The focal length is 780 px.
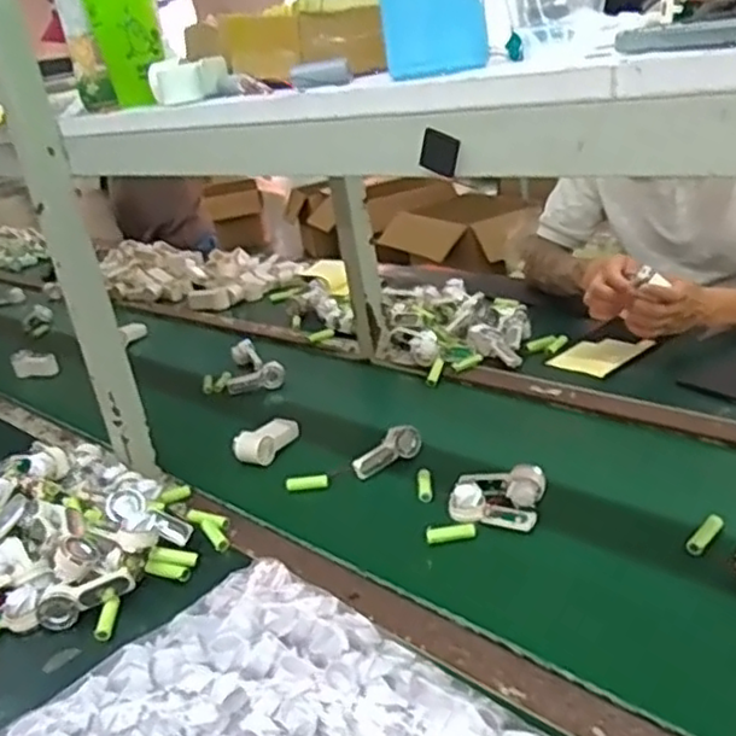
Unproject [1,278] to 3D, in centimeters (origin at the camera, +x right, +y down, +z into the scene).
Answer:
(-126.6, -31.1, 268.8)

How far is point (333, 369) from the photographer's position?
1.30m

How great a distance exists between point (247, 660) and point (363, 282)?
2.434ft

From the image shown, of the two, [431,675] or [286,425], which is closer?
[431,675]

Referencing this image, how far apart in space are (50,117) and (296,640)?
648 mm

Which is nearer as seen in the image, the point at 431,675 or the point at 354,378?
the point at 431,675

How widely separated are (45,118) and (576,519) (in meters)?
0.73

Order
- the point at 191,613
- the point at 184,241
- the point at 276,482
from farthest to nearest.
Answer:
the point at 184,241
the point at 276,482
the point at 191,613

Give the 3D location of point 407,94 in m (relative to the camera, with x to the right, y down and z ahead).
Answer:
(0.026, -0.180, 0.512)

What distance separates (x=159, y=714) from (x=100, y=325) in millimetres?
523

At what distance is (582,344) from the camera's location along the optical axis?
1202mm

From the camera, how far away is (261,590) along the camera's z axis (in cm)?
67.2

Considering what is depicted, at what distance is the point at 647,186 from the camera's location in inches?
50.80

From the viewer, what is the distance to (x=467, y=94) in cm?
47.3

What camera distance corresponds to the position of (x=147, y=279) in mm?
1894

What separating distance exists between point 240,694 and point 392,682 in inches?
4.39

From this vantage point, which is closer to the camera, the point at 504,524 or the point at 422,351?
the point at 504,524

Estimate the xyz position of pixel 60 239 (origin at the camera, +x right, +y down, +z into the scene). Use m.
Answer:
(-0.350, -0.147, 0.887)

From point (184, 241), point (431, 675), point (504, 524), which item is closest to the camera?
point (431, 675)

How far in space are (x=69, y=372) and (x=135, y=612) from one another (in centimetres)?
84.6

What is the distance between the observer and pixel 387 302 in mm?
1372

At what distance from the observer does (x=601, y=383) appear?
1083 millimetres

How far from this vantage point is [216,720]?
54.5 cm
